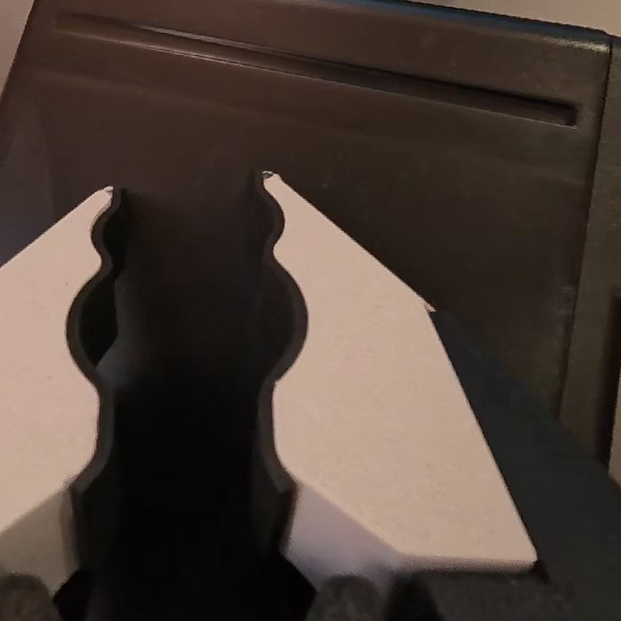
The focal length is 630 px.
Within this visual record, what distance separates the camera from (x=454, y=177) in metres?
0.156

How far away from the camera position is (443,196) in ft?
0.510

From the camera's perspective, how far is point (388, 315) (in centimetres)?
9.8

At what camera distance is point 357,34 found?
15.9cm

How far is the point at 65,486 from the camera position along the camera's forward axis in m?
0.067

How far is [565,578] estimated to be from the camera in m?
0.069

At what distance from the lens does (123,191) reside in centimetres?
12.2
